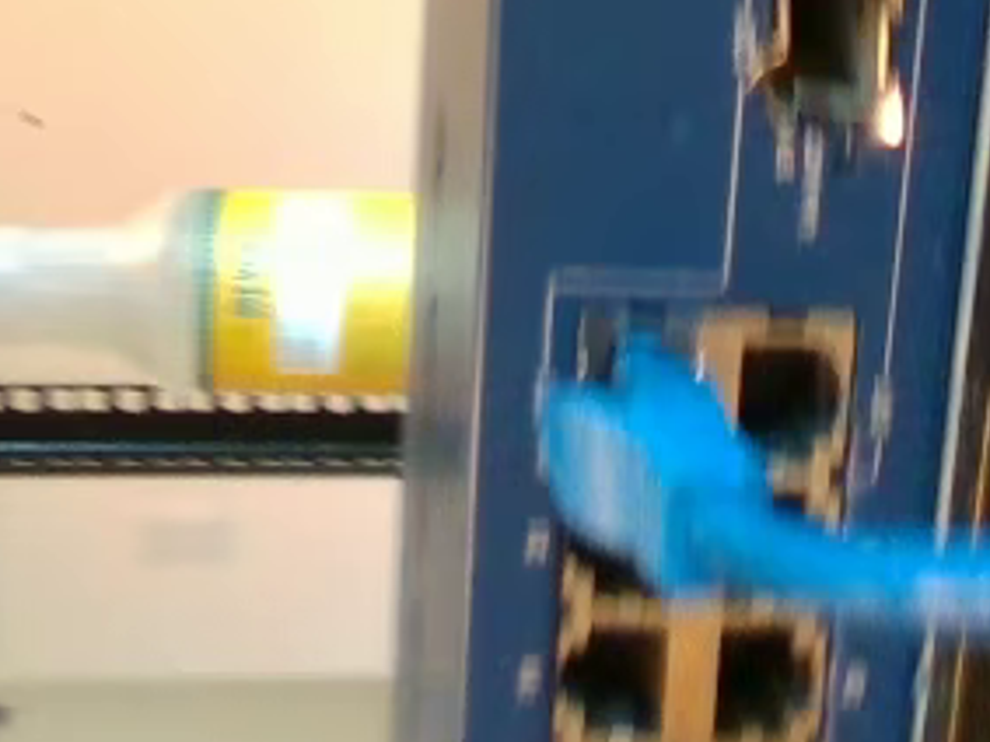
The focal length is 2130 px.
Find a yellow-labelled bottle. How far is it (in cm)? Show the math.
Pixel: (250, 288)
Endpoints: (187, 387), (192, 195)
Size in pixels = sqrt((192 - 187)^2 + (387 - 195)^2) = 192 px
Real size ≈ 6.1 cm
Distance = focal length * real size / size in pixels = 2130 * 6.1 / 192 = 67.7 cm
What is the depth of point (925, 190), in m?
0.187
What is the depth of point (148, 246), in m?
0.670
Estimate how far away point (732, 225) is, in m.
0.188
